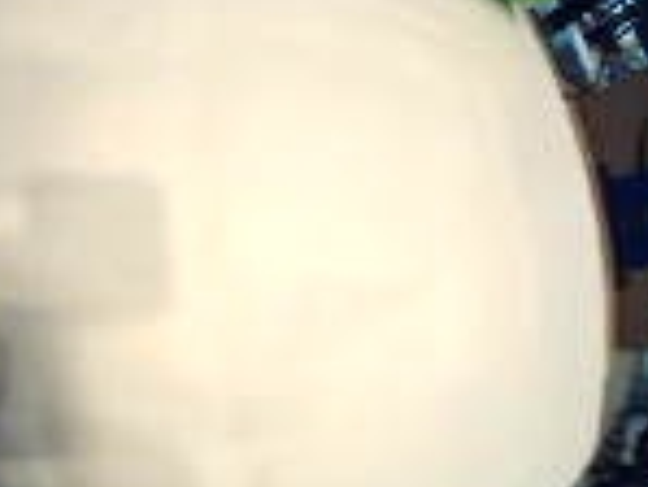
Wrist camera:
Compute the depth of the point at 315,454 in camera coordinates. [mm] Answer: 115 millimeters
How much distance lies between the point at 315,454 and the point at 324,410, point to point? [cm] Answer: 1.7 centimeters
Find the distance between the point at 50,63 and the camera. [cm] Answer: 7.8 centimeters
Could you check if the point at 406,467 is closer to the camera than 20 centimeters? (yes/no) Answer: yes
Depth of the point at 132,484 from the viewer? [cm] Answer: 8.2 centimeters
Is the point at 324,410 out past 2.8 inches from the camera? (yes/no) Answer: yes
